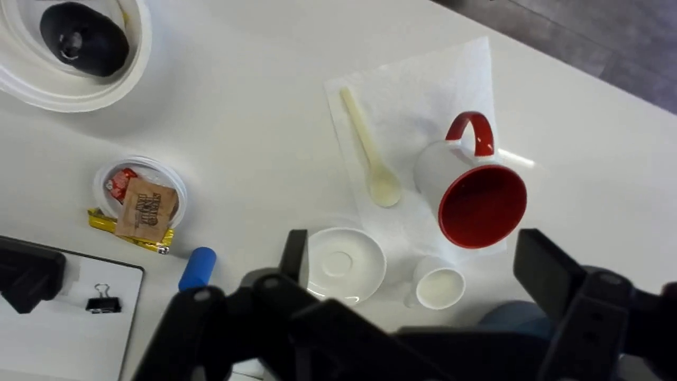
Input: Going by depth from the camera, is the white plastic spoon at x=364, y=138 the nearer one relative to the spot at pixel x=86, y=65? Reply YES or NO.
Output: NO.
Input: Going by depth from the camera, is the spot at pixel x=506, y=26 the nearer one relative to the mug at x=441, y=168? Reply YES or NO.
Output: NO.
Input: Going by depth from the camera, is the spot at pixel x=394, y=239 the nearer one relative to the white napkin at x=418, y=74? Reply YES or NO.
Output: NO.
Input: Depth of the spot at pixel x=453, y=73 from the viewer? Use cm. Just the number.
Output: 41.8
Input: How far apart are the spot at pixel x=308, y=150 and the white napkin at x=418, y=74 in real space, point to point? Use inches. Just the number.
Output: 5.7
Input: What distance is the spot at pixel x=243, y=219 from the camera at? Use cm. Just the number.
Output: 46.3
